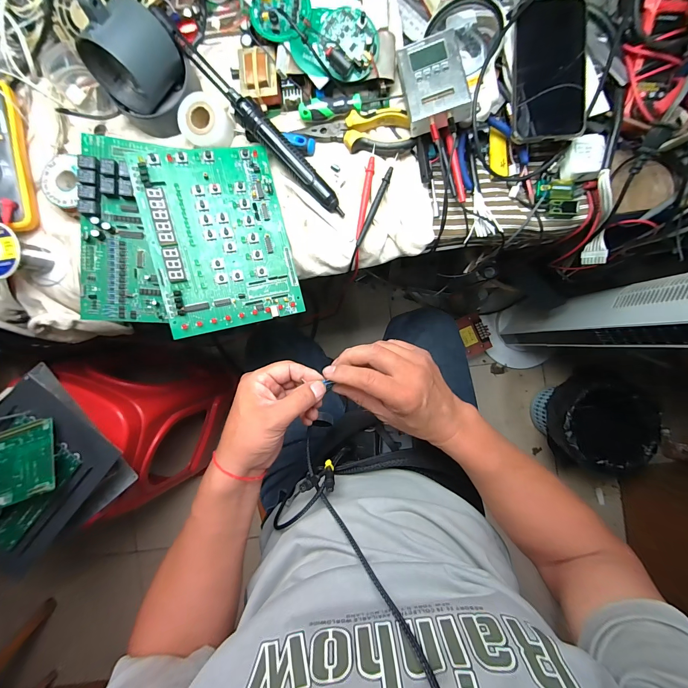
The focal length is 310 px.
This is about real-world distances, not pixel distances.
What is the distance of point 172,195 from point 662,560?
144.1 cm

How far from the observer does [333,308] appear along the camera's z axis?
3.513 feet

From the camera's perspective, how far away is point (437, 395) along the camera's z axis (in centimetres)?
31.8

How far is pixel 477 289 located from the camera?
36.08 inches

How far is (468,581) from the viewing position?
279mm

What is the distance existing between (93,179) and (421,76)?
0.405 meters

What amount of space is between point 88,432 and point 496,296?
1104 millimetres

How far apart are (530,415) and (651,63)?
3.101ft

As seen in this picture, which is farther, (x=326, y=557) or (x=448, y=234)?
(x=448, y=234)

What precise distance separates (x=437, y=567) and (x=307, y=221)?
40.9 cm

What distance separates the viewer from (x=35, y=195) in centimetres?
42.0

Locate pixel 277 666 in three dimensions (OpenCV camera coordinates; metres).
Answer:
(-0.045, 0.220, 0.213)

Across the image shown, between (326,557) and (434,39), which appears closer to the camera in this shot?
(326,557)

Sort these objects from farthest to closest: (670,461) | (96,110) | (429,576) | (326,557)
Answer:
(670,461) → (96,110) → (326,557) → (429,576)

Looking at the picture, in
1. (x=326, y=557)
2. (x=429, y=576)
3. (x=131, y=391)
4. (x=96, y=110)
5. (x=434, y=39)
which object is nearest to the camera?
(x=429, y=576)

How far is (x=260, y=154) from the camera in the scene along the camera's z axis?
0.400 metres

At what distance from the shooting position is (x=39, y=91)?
1.342 feet

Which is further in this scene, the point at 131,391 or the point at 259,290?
the point at 131,391

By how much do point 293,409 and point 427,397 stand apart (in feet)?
0.423

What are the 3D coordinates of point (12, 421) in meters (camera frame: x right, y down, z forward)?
(-0.592, 0.139, 0.558)

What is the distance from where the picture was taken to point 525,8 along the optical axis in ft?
1.174

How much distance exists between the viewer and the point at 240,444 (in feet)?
0.967

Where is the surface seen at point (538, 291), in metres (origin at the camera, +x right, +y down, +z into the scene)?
(0.440, -0.118, 0.708)
